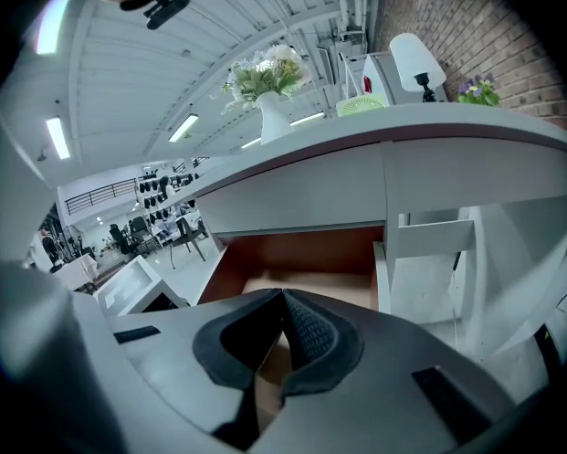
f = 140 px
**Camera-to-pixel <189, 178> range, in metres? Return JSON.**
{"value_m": 3.78}

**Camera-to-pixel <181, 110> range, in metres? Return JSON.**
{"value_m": 1.76}

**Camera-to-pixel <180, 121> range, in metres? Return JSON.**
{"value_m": 2.18}

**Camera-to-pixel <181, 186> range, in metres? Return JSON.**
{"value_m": 3.57}

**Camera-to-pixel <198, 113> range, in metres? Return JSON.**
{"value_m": 2.27}

